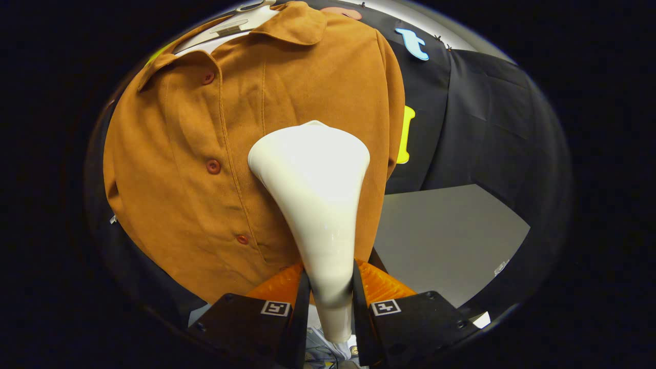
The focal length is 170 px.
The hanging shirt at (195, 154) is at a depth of 11 cm.
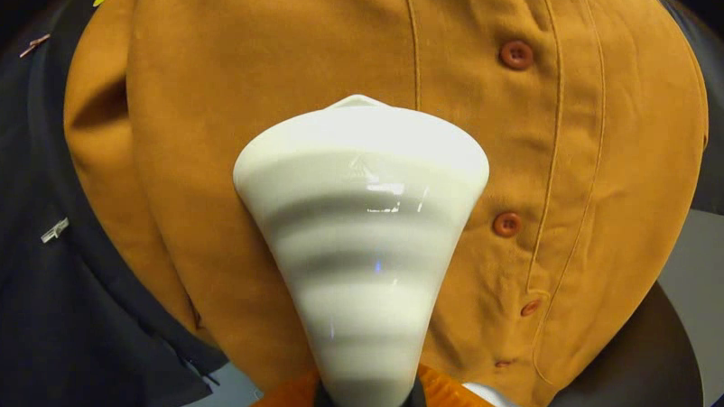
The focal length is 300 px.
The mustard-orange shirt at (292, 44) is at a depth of 9 cm.
